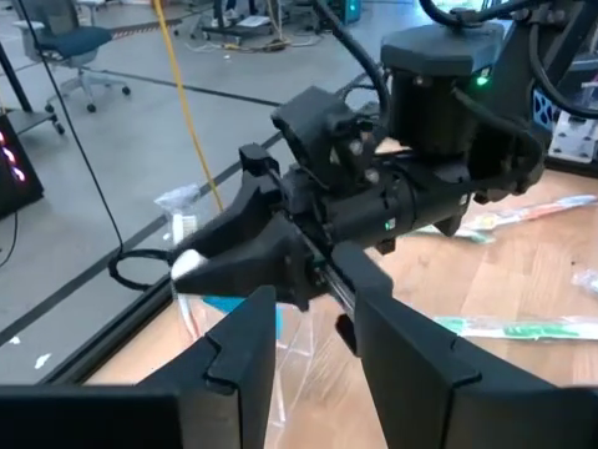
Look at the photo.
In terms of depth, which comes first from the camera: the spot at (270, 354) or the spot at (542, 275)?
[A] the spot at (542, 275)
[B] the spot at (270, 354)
[B]
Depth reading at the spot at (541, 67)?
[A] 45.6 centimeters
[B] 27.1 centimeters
[B]
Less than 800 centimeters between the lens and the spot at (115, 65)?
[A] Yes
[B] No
[A]
